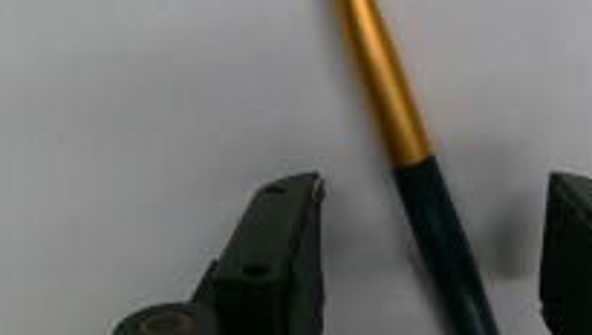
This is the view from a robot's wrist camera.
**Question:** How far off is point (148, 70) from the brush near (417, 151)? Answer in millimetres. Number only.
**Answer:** 43

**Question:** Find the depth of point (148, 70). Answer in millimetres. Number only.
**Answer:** 101

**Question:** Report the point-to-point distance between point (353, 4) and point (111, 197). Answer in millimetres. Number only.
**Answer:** 48

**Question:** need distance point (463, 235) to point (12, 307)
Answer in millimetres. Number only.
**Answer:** 74

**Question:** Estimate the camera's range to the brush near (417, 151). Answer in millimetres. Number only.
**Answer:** 99

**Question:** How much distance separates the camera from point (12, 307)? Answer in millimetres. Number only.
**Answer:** 107

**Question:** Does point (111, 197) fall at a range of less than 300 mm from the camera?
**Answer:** yep

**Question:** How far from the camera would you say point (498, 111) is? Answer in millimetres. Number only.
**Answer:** 102

